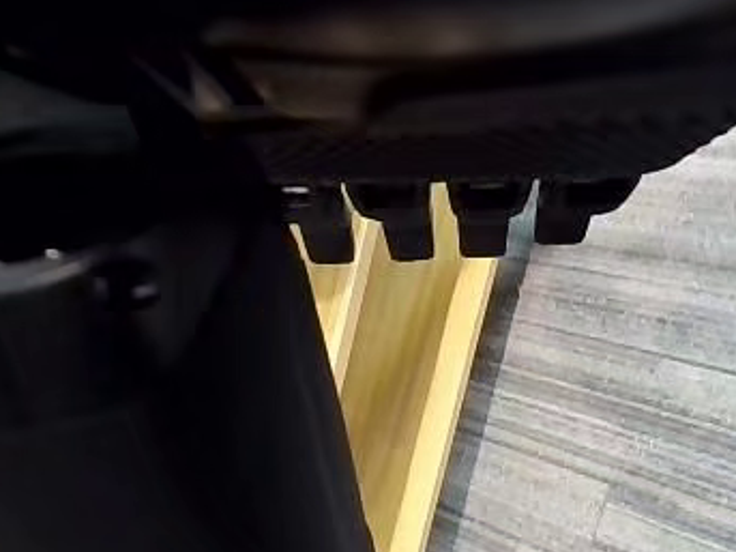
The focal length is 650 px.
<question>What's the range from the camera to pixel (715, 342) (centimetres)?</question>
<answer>About 53.6 cm</answer>
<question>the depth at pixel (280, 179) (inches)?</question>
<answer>About 2.8 in</answer>
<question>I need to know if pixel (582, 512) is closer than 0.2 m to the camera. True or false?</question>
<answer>False</answer>
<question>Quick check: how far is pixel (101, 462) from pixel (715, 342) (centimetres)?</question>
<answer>About 58.1 cm</answer>
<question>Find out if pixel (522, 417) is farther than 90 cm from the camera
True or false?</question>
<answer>False</answer>
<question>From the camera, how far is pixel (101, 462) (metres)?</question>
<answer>About 0.053 m</answer>
